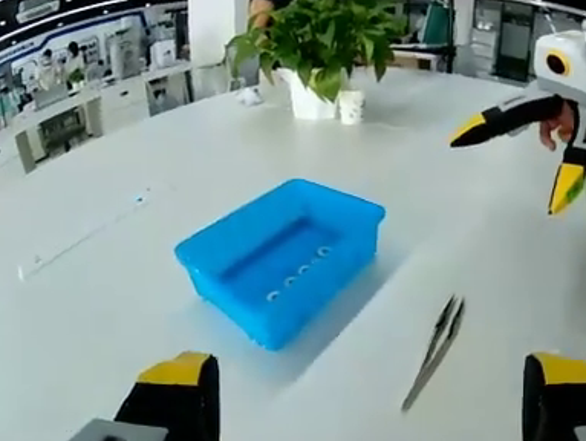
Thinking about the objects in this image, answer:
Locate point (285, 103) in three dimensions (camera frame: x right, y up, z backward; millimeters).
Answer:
(-33, 340, -909)

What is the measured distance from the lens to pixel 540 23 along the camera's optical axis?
11.348ft

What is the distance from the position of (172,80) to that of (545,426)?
14.803ft

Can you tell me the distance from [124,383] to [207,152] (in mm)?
477

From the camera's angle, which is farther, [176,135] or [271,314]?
[176,135]

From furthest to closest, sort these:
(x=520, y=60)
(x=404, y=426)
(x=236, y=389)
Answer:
(x=520, y=60), (x=236, y=389), (x=404, y=426)

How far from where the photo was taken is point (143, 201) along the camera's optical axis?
472 mm

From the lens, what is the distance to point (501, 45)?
4.126m

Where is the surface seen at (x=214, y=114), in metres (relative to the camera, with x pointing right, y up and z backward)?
(-0.234, 0.297, -0.879)

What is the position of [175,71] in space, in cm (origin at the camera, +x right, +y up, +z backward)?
(-118.0, 135.7, -269.0)

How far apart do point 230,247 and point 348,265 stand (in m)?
0.118

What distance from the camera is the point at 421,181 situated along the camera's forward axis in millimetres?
444

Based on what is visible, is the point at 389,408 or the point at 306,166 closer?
the point at 389,408

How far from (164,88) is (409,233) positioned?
4330mm

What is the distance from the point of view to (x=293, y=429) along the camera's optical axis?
0.182m

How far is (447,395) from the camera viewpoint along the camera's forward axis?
18.2 cm

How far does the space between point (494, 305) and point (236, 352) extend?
0.740ft

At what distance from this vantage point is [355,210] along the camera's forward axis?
317 mm

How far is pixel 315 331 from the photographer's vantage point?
250 millimetres

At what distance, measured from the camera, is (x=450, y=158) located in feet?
1.672

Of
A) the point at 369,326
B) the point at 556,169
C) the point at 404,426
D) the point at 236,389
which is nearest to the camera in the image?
the point at 404,426

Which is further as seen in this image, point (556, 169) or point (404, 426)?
point (556, 169)

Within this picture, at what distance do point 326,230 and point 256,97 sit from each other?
72.3 cm
